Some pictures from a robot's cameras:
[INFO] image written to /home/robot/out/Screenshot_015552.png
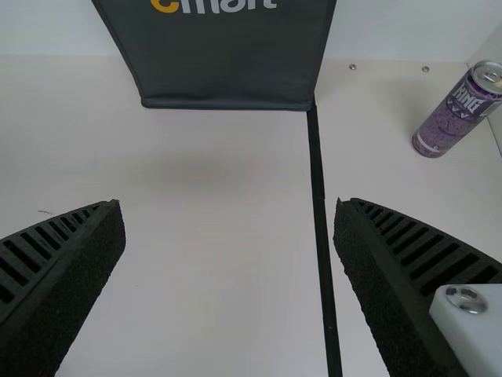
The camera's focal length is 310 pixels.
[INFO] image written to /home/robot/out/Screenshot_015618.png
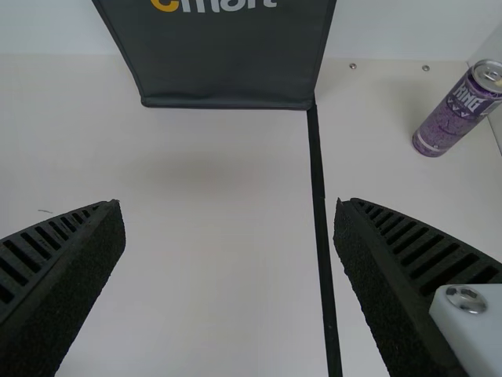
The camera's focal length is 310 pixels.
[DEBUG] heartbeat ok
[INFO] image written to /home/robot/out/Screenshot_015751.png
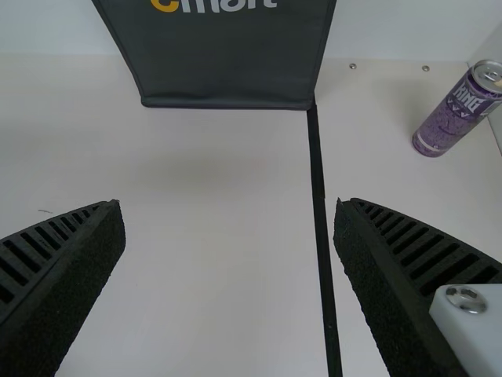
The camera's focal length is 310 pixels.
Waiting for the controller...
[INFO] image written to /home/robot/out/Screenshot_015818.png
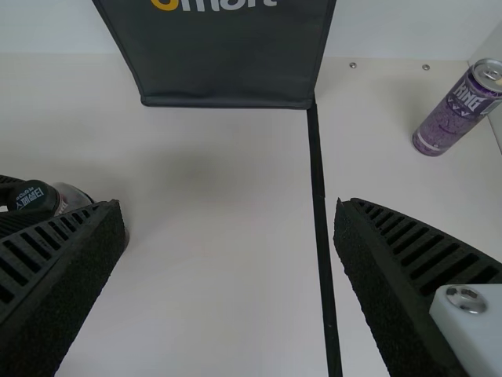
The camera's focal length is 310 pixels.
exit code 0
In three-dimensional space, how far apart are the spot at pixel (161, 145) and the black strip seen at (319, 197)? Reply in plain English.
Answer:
The actual distance between the spot at pixel (161, 145) and the black strip seen at (319, 197) is close to 267mm.
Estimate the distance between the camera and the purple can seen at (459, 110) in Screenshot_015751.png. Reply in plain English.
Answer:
Measured from the camera, the purple can seen at (459, 110) in Screenshot_015751.png is 404mm away.
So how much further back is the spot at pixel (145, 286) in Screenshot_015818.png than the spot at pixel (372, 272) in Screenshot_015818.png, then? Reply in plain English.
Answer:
Along the optical axis, the spot at pixel (145, 286) in Screenshot_015818.png is offset behind the spot at pixel (372, 272) in Screenshot_015818.png by 329mm.
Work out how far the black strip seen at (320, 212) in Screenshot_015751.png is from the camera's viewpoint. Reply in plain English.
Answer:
In camera coordinates, the black strip seen at (320, 212) in Screenshot_015751.png has a depth of 460mm.
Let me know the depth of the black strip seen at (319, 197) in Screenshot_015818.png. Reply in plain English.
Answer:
Along the camera's viewing axis, the black strip seen at (319, 197) in Screenshot_015818.png is 468mm out.
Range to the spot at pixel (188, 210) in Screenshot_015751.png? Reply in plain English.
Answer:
In camera coordinates, the spot at pixel (188, 210) in Screenshot_015751.png has a depth of 458mm.
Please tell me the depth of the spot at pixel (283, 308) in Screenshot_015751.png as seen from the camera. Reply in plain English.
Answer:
Relative to the camera, the spot at pixel (283, 308) in Screenshot_015751.png sits at a depth of 403mm.
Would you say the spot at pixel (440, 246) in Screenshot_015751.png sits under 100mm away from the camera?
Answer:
yes
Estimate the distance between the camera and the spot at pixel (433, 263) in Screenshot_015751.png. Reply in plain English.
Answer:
The distance from the camera to the spot at pixel (433, 263) in Screenshot_015751.png is 79mm.
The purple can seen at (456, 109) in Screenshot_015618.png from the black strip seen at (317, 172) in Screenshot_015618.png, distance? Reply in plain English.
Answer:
Measured point to point, the purple can seen at (456, 109) in Screenshot_015618.png and the black strip seen at (317, 172) in Screenshot_015618.png are 205mm apart.
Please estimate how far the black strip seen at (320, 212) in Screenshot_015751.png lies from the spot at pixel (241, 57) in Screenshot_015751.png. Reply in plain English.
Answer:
A string stretched from the black strip seen at (320, 212) in Screenshot_015751.png to the spot at pixel (241, 57) in Screenshot_015751.png would measure 253mm.
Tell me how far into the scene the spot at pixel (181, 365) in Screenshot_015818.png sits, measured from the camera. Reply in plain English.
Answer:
The spot at pixel (181, 365) in Screenshot_015818.png appears at a camera distance of 373mm.
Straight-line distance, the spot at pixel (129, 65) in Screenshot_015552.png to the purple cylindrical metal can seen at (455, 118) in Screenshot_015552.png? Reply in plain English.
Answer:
The distance of the spot at pixel (129, 65) in Screenshot_015552.png from the purple cylindrical metal can seen at (455, 118) in Screenshot_015552.png is about 472mm.
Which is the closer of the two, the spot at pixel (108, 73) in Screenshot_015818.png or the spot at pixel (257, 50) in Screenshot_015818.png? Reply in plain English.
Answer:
The nearer to the camera, of the spot at pixel (108, 73) in Screenshot_015818.png and the spot at pixel (257, 50) in Screenshot_015818.png, is the spot at pixel (257, 50) in Screenshot_015818.png.
